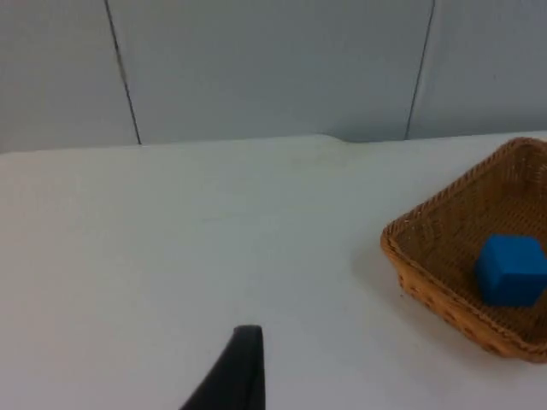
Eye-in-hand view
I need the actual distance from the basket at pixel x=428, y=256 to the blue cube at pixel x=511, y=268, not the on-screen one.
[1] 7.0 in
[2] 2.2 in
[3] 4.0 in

[3]

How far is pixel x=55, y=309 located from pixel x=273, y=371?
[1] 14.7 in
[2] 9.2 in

[2]

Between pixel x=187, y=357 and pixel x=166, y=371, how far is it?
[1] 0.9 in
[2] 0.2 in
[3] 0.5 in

[1]

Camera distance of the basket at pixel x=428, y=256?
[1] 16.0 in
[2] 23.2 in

[2]

